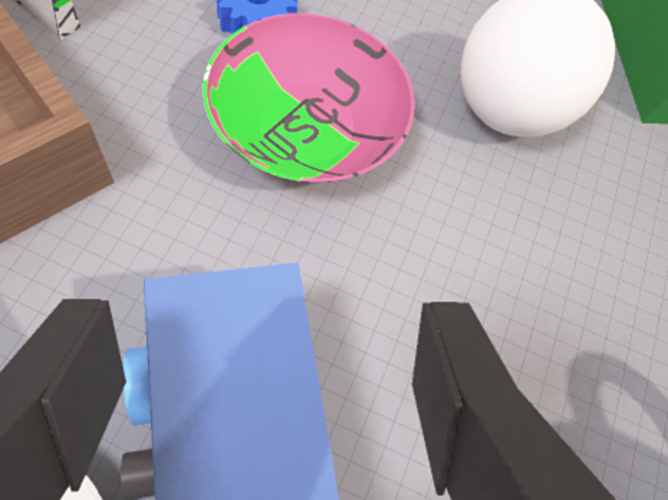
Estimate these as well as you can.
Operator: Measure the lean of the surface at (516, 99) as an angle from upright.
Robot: About 12 deg
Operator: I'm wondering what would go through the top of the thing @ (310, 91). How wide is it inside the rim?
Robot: About 79 mm
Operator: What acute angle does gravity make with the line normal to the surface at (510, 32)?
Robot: About 48 deg
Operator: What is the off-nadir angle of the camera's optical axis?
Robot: About 27 deg
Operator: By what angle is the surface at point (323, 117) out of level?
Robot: About 0 deg
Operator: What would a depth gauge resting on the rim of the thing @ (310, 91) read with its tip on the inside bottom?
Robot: About 18 mm
